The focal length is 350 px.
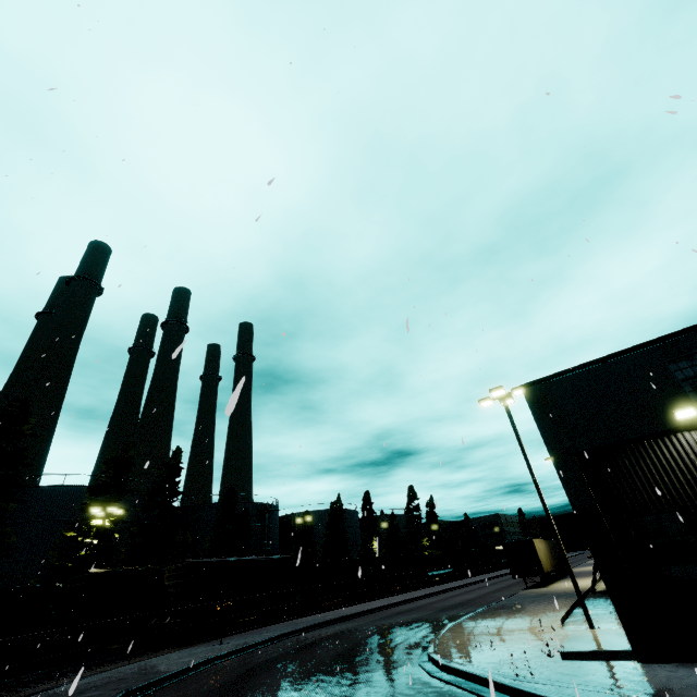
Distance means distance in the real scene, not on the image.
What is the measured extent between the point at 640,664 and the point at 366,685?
7628mm

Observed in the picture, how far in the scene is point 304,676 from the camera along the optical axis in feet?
42.7

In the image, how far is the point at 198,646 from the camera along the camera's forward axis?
73.0 feet

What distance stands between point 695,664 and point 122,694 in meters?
17.9

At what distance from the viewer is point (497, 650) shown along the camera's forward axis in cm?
1181

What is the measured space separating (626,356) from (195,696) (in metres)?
19.1

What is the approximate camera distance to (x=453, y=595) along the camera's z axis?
119 feet

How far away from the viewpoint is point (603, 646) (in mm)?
9773

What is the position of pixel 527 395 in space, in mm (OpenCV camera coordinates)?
(6590, 1743, 12820)

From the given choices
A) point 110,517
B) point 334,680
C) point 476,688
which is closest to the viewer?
point 476,688

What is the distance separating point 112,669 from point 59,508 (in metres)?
20.5

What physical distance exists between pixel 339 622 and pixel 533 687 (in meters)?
22.6

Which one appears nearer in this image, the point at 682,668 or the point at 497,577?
the point at 682,668

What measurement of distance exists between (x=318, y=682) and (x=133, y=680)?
9.15 m

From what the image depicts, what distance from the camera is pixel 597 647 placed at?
32.0 feet

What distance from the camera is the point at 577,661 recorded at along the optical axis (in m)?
9.58

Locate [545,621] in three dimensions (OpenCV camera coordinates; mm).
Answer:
(8677, 12042, 15383)

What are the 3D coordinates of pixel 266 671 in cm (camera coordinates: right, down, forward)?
(-346, 1360, 1468)

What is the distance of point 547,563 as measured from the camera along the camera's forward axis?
3125 cm

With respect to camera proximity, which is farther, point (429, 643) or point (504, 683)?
point (429, 643)

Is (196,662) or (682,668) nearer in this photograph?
(682,668)

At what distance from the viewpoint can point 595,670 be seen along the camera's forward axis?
28.7 feet

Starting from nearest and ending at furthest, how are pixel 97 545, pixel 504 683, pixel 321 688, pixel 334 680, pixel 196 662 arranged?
pixel 504 683 < pixel 321 688 < pixel 334 680 < pixel 196 662 < pixel 97 545
